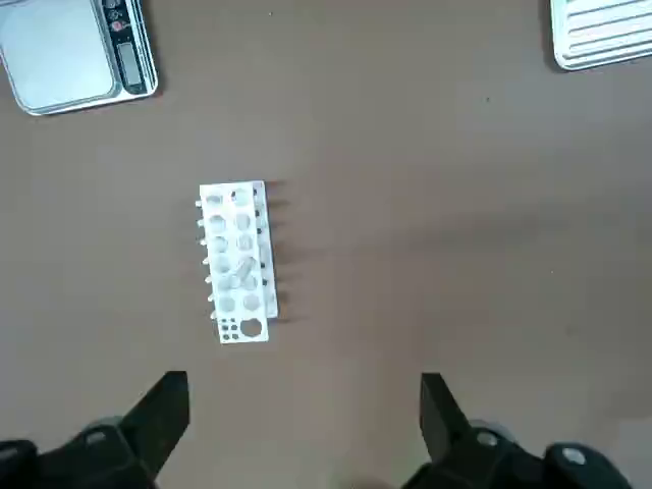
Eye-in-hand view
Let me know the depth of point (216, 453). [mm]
711 millimeters

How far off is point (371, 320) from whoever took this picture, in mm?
651 millimeters

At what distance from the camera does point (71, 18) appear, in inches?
21.4 inches

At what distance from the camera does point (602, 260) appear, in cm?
62.3 centimeters

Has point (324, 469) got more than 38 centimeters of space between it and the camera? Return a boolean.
true

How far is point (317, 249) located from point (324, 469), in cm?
40.9 centimeters

